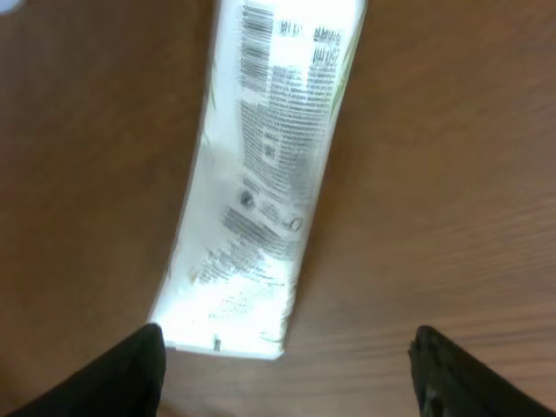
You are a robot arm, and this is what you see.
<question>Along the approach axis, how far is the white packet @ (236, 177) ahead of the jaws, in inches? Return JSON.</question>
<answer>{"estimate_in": 3.9}</answer>
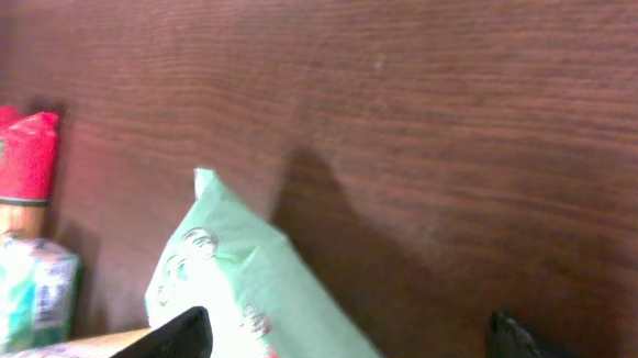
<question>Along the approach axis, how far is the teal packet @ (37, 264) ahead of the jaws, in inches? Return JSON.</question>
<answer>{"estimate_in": 4.4}</answer>
